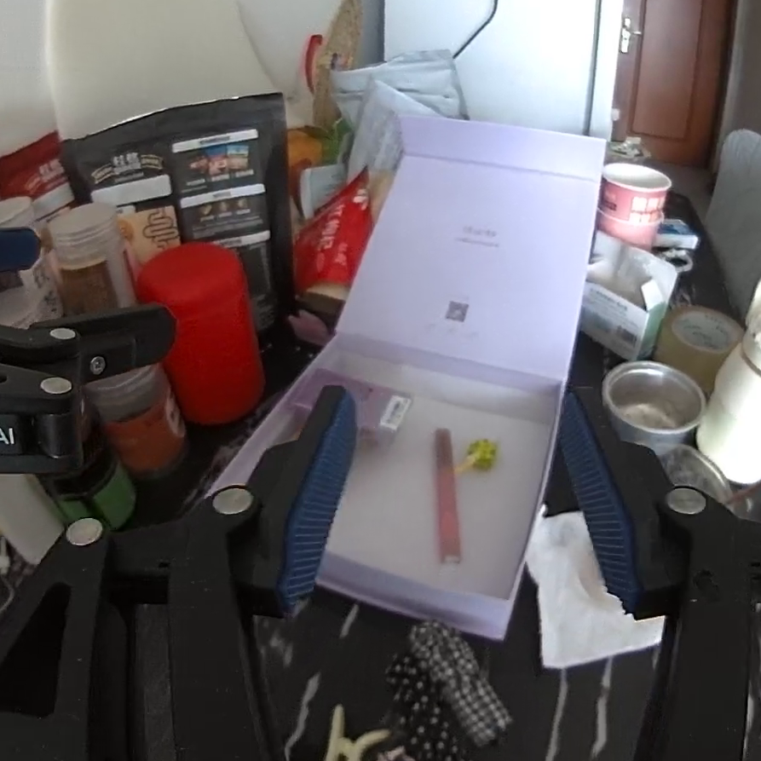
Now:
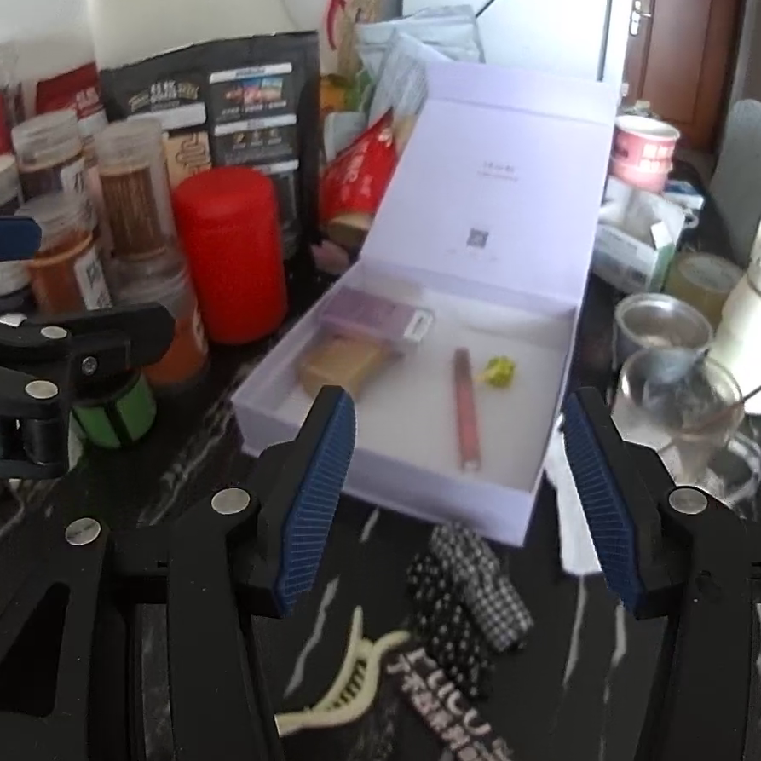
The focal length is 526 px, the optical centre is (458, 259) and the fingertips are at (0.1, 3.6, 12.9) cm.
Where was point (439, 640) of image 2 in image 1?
[417, 740]
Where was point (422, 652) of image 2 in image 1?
[401, 750]
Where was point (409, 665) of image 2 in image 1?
out of view
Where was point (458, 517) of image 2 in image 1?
[437, 615]
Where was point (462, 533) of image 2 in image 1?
[440, 633]
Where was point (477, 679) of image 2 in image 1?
out of view
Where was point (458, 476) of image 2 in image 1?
[437, 573]
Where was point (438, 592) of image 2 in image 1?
[416, 694]
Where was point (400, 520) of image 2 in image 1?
[380, 615]
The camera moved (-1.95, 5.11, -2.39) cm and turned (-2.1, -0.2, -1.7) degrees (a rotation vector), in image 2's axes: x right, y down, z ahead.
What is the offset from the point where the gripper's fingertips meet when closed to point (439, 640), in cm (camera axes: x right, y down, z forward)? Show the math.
In image 1: (417, 740)
Lens distortion: too large to triangulate
Estimated depth ≈ 23.6 cm
Right of the camera ≈ -1.1 cm
Down from the camera ≈ 21.2 cm
From the fingertips = (right, down, depth) - fingertips = (-1.1, 21.2, 23.6) - (0.1, 3.6, 12.9) = (-1.2, 17.6, 10.7) cm
Between the fingers? no
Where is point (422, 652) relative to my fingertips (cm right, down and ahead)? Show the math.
In image 1: (401, 750)
Lens distortion: too large to triangulate
Estimated depth ≈ 23.2 cm
Right of the camera ≈ -2.0 cm
Down from the camera ≈ 21.8 cm
From the fingertips = (right, down, depth) - fingertips = (-2.0, 21.8, 23.2) - (0.1, 3.6, 12.9) = (-2.1, 18.2, 10.3) cm
Between the fingers? no
